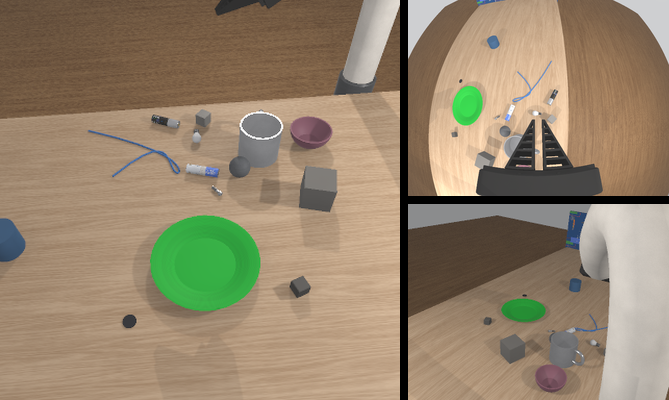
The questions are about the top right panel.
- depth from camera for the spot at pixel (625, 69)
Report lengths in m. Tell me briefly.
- About 1.297 m from the camera.
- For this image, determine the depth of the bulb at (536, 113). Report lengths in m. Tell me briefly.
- About 0.398 m.
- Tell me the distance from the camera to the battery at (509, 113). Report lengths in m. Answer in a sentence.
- The depth is 0.399 m.
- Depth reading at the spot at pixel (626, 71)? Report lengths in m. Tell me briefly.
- About 1.285 m.
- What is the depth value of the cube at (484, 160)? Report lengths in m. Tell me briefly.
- Maybe 0.312 m.
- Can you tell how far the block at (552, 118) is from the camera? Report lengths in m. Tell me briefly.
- 0.387 m from the camera.
